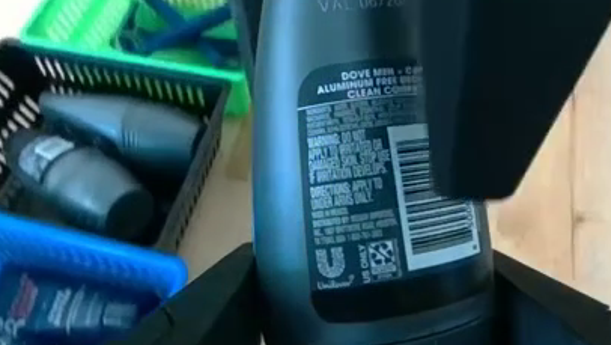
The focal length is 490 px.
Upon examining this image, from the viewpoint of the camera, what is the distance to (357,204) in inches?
3.05

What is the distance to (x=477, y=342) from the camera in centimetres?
7.9

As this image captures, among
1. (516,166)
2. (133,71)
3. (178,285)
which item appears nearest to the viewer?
(516,166)

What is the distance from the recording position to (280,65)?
0.084 m

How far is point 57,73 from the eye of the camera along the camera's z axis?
31.8cm

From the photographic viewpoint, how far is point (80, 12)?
34.8 centimetres

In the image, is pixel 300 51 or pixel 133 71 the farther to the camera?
pixel 133 71

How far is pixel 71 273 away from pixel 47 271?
17 millimetres

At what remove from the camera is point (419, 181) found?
7.8 cm

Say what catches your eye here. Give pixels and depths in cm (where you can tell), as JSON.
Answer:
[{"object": "barcode label", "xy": [435, 201]}, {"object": "dark grey toiletry bottle", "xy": [373, 163], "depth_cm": 7.8}]

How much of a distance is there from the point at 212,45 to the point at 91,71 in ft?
0.282

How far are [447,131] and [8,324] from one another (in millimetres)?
281

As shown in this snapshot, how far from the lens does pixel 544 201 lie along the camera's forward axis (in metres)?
0.301

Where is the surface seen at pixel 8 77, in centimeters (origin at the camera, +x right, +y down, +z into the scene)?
(-18.8, -6.0, 31.5)

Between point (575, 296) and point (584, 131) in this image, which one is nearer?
point (575, 296)

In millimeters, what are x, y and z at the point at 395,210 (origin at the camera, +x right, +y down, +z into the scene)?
(14, 6, 77)

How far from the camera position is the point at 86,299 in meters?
0.253

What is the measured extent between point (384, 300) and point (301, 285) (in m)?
0.014
